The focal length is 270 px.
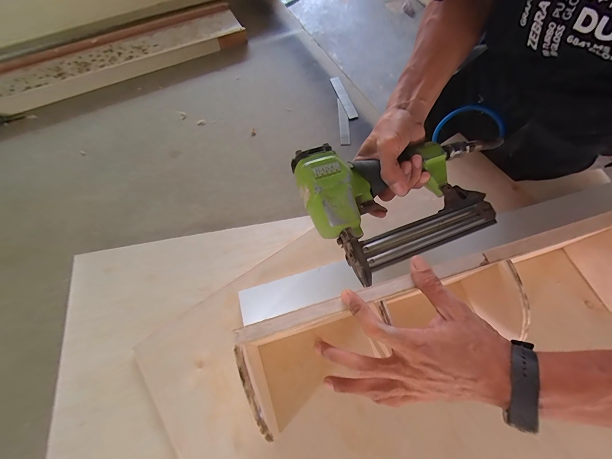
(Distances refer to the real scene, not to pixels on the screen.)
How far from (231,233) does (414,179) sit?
27.4cm

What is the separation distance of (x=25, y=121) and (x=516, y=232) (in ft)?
2.785

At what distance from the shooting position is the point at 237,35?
0.622 m

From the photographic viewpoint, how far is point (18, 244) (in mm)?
401

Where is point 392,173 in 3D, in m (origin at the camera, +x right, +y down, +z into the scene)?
(0.102, -0.066, 0.323)

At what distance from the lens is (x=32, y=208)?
427 mm

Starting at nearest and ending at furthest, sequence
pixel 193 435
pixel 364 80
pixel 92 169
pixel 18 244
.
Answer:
pixel 193 435 < pixel 18 244 < pixel 92 169 < pixel 364 80

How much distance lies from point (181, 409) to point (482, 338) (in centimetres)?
33.8

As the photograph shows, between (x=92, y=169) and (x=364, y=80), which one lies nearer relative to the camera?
(x=92, y=169)

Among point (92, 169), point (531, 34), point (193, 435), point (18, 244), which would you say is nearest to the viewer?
point (531, 34)

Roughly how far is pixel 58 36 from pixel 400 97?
0.725 metres

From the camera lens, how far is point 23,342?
0.360 m

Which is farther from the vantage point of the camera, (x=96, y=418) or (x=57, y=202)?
(x=57, y=202)

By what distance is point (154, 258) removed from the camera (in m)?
0.396

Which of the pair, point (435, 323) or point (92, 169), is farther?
point (92, 169)

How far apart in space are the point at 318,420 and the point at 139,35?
2.541 ft

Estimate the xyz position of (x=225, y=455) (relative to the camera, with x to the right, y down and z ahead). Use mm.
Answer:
(-92, 257, 308)

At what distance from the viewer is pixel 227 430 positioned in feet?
1.032

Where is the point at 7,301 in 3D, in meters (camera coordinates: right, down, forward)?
(-0.410, 0.098, 0.372)

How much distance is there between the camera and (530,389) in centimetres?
21.5

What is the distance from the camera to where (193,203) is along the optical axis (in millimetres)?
454

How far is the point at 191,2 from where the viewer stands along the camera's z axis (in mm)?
639

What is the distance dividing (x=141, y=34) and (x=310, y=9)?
2.323 m
